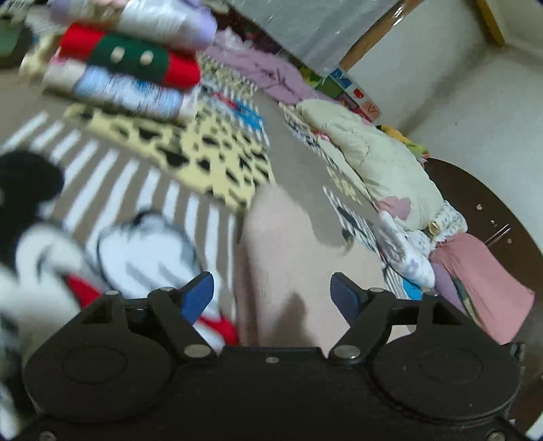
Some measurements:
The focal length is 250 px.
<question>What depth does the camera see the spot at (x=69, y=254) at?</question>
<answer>Approx. 11.6 centimeters</answer>
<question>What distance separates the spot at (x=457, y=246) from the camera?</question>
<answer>Approx. 91.9 centimeters</answer>
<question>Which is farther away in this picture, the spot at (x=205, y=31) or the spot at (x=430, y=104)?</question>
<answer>The spot at (x=430, y=104)</answer>
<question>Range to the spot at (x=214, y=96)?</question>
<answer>Approx. 52.3 centimeters</answer>
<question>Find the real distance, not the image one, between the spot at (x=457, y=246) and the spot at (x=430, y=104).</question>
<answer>Approx. 134.2 centimeters</answer>
